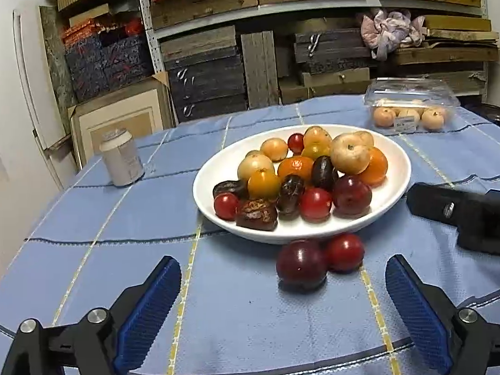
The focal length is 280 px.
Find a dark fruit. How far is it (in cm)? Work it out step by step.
Position in the image: (301, 266)
Edge pixels: (276, 265), (326, 265)
Span in pixels = 326 - 276 = 50 px
Physical span ≈ 3.8 cm
Distance = focal length × physical span / span in pixels = 280 × 3.8 / 50 = 21.3 cm
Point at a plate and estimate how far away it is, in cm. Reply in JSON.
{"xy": [221, 167], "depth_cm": 37.6}
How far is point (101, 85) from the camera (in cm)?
126.8
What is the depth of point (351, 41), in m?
1.25
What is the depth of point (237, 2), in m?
1.10
